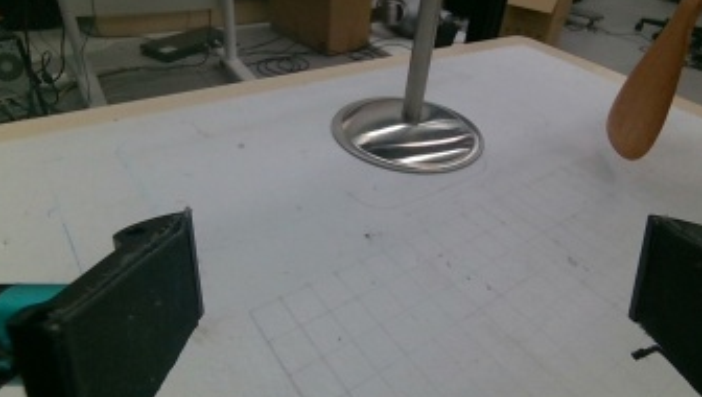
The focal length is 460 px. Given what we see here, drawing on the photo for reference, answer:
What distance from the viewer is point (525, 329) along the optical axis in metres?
0.266

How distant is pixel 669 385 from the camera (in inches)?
9.50

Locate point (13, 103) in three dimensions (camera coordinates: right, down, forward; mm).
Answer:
(-1028, -290, 1424)

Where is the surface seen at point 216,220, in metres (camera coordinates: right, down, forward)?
(-0.095, 0.016, 0.326)

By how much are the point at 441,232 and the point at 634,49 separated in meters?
3.334

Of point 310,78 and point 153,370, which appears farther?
point 310,78

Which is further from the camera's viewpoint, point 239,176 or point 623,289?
point 239,176

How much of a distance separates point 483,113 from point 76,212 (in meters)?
0.396

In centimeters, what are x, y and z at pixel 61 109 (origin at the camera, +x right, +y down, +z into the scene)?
(-104.0, -32.0, 167.4)

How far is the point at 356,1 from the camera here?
2228 millimetres

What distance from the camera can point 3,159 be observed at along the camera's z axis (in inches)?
14.40

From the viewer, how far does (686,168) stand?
0.440 meters

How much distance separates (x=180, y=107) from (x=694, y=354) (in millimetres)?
460

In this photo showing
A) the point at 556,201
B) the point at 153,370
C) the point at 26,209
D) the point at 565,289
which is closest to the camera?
the point at 153,370

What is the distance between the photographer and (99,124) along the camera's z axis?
1.379ft

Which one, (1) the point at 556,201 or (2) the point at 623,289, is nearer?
(2) the point at 623,289

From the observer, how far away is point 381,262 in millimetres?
304

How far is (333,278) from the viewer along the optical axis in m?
0.289

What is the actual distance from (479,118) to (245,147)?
251 mm

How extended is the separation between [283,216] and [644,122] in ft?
1.008

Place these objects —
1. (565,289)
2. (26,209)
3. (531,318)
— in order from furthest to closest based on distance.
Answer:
(26,209)
(565,289)
(531,318)

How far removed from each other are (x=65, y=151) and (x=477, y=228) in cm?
33.9

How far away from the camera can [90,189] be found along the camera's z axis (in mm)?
345
